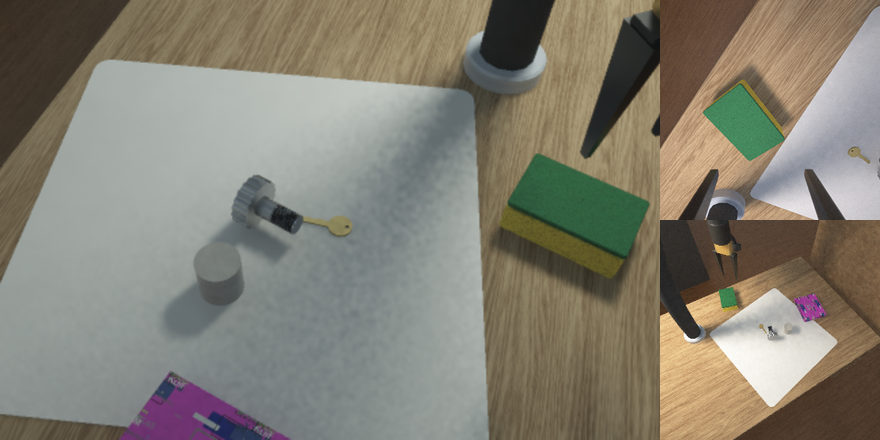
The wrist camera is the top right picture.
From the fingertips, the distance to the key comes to 25.8 centimetres.
